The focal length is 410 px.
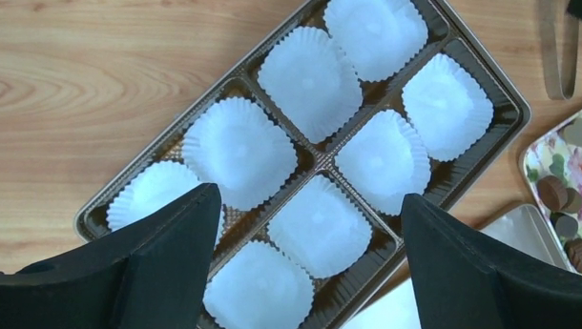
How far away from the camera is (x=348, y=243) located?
368mm

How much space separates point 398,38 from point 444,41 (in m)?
0.044

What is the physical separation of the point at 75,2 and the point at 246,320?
0.297m

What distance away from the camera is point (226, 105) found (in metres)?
0.335

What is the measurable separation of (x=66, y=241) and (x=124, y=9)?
0.637 feet

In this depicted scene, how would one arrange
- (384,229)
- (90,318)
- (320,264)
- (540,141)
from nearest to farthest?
(90,318) → (384,229) → (320,264) → (540,141)

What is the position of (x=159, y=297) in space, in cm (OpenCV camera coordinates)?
(-3.0, 3.0, 9.7)

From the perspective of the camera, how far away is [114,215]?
1.064 ft

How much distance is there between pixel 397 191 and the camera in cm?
37.5

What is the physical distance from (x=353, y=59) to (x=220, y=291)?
0.226 metres

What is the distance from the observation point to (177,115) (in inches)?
13.66

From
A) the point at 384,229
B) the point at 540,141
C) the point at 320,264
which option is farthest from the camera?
the point at 540,141

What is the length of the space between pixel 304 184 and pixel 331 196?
0.049m

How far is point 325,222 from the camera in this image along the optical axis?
1.210 ft

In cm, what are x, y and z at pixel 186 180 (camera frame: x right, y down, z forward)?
(-8.4, 1.3, 33.9)

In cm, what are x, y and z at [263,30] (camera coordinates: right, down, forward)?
(-2.3, -11.6, 35.4)

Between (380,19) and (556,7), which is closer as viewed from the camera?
(380,19)

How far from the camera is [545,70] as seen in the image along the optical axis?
1.307 ft

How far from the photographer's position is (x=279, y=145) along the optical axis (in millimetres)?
345

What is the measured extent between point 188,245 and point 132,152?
25.3 centimetres

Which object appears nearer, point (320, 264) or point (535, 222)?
point (320, 264)

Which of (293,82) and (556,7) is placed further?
(556,7)

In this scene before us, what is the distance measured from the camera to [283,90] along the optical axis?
35.3 cm
